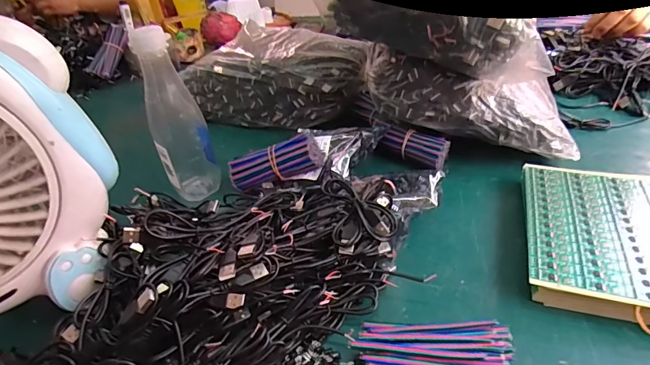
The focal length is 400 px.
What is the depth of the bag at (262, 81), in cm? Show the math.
Edge pixels: (188, 66), (361, 91)
Physical span ≈ 27.9 cm
Span in the image = √((361 - 188)² + (91 - 66)²) = 175 px
Depth = focal length × physical span / span in the image = 400 × 27.9 / 175 = 63.8 cm
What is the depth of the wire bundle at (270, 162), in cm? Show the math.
Edge pixels: (231, 181), (319, 146)
Physical span ≈ 10.8 cm
Span in the image = √((319 - 231)² + (181 - 146)²) = 95 px
Depth = focal length × physical span / span in the image = 400 × 10.8 / 95 = 45.5 cm
